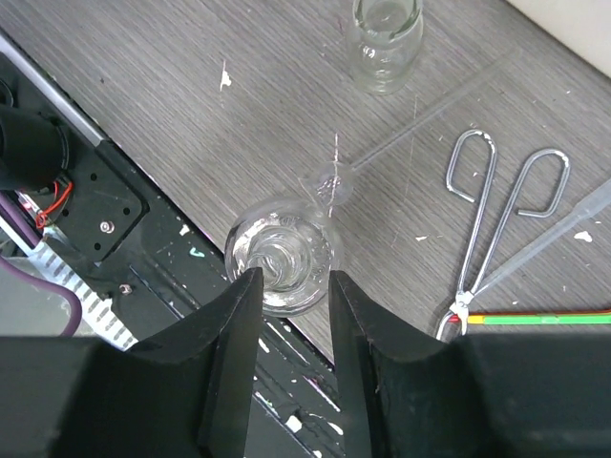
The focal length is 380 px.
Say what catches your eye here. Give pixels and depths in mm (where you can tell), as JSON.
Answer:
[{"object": "thin clear tube", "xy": [563, 226]}, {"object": "small clear glass flask", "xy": [283, 250]}, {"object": "green spatula", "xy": [543, 318], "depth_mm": 253}]

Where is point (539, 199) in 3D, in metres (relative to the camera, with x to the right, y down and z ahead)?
(0.164, -0.023, 0.255)

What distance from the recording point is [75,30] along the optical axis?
30.8 cm

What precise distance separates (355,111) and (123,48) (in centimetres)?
19.6

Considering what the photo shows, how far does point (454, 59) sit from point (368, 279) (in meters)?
0.17

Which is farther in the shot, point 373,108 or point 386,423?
point 373,108

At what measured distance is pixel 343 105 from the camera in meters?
0.27

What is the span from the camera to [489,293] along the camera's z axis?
0.27 meters

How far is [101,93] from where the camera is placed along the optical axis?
0.31 m

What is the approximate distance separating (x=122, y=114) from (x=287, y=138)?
0.462 feet

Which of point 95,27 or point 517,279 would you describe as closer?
point 517,279

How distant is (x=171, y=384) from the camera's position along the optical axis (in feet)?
0.16

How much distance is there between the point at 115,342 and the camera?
32.0 centimetres

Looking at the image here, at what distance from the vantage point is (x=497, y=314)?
0.26m

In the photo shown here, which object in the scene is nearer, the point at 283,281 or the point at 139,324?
the point at 283,281

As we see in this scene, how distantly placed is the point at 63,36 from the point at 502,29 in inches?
13.44

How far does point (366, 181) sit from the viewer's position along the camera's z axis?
275 millimetres

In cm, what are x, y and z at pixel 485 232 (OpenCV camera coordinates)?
(13.0, -0.1, 26.2)
